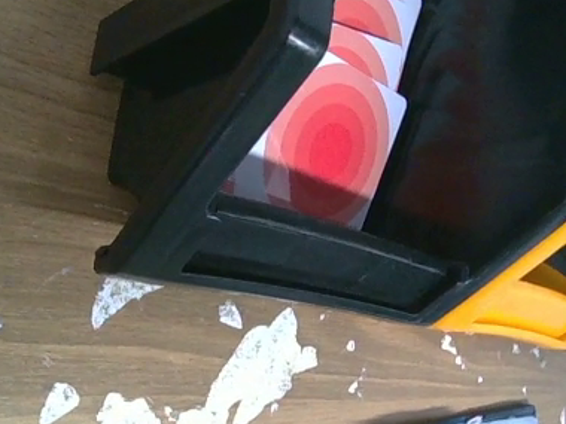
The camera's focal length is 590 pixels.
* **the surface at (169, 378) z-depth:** 16 centimetres
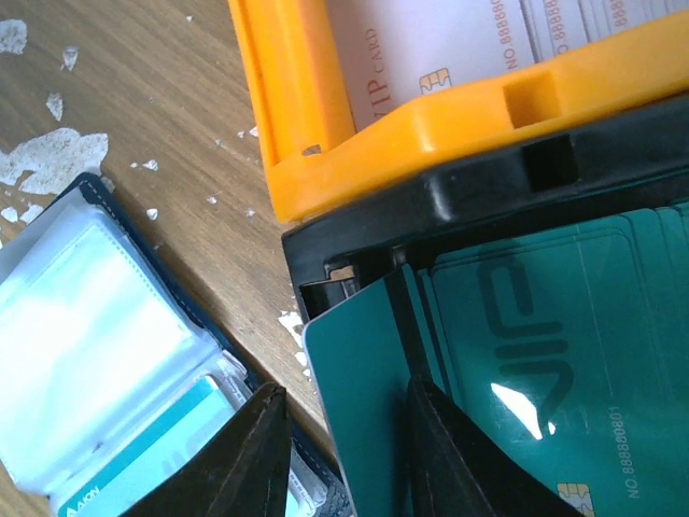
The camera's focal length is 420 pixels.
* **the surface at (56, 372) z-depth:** 15 centimetres
